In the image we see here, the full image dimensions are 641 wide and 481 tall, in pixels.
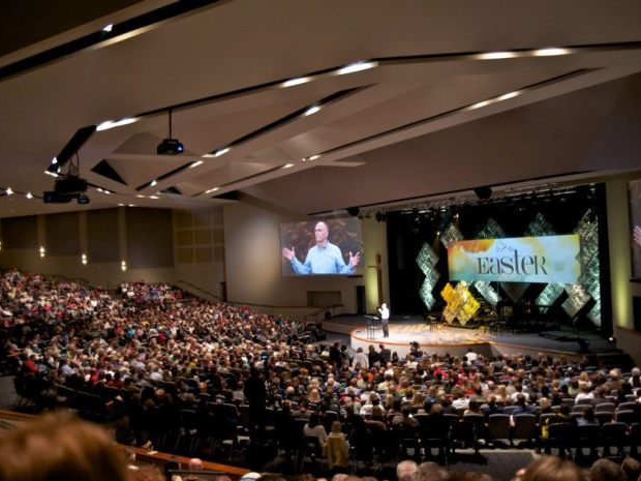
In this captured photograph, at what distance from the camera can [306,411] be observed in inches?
344

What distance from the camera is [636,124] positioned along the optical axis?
12.5 m

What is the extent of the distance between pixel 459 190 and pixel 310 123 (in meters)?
9.12

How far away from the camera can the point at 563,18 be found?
5688 millimetres

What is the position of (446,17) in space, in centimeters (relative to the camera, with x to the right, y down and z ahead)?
(132, -235, 562)

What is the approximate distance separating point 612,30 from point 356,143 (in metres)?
7.33

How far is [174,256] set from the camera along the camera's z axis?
3104cm

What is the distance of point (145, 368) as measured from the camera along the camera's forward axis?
40.9 feet

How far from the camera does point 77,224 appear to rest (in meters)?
29.1

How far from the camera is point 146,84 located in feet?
22.2

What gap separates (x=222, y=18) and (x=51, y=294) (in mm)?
20416

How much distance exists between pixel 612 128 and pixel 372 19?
949 cm

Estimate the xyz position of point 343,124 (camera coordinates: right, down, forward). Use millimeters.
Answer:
(534, -2677, 12295)

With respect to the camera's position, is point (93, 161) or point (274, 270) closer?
point (93, 161)

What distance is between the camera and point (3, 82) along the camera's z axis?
19.9ft

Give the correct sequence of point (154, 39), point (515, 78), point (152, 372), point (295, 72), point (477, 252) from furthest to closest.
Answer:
point (477, 252) → point (152, 372) → point (515, 78) → point (295, 72) → point (154, 39)

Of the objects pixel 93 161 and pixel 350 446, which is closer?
pixel 350 446

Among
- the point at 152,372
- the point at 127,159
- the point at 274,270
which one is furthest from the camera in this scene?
the point at 274,270

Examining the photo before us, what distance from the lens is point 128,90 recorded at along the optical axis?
6963 millimetres

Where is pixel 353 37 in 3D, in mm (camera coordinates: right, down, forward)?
(369, -2307, 6057)

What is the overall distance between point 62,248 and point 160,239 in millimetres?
5269

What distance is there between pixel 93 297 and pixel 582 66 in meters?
21.5

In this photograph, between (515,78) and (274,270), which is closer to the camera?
(515,78)
